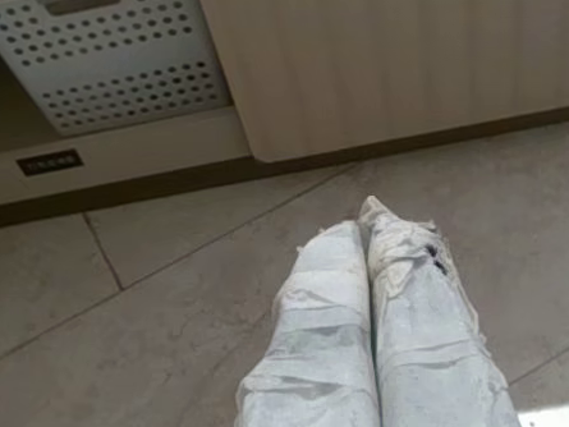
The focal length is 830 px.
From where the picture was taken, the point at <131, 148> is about 93.9 centimeters away.
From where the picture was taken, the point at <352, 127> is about 90.4 centimeters away.
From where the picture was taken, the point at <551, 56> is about 84.3 centimeters away.
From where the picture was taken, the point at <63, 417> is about 83.8 centimeters away.
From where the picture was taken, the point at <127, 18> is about 86.4 centimeters away.
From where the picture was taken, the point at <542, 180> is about 89.9 centimeters away.
